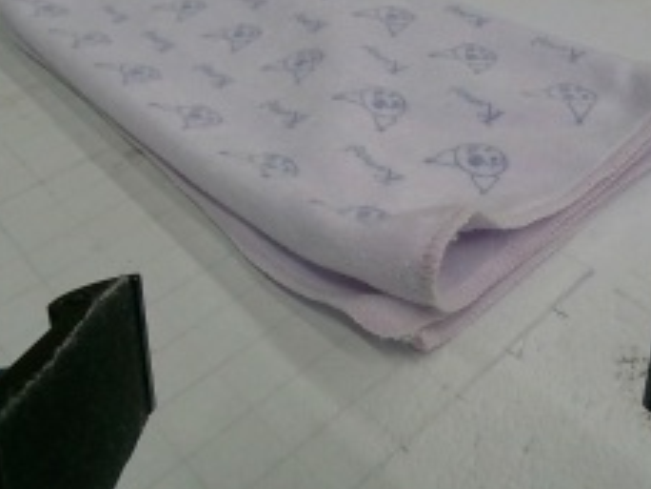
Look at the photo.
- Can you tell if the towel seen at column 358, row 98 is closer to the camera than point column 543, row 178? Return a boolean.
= False
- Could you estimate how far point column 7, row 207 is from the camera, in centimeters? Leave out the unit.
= 26.1
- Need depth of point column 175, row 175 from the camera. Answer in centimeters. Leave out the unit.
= 26.3
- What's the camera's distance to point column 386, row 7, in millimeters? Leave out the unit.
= 329
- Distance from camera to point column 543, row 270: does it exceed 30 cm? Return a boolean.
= False
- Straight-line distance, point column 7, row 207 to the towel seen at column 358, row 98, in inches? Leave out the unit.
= 6.1
